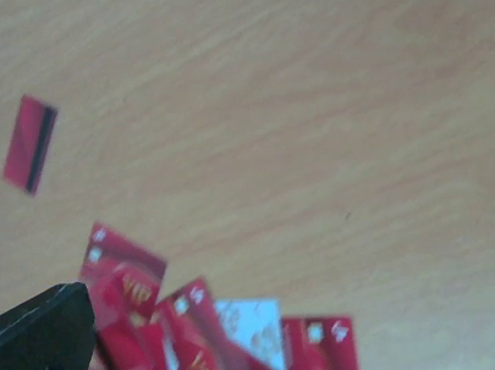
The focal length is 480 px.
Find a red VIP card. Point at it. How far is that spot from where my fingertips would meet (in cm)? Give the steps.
Where the fingertips would meet: pixel (312, 308), depth ≈ 9.5 cm
Red VIP card: pixel (34, 122), depth ≈ 44.6 cm
Forward = object depth - fingertip depth = 44.6 - 9.5 = 35.1 cm
Right of the fingertips ≈ -25.7 cm
Down from the fingertips ≈ -4.8 cm
Total distance = sqrt(forward^2 + right^2 + down^2) = sqrt(35.1^2 + (-25.7)^2 + (-4.8)^2) = 43.8 cm
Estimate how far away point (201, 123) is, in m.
0.37
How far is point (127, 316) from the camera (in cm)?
38.8
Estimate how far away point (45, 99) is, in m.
0.44
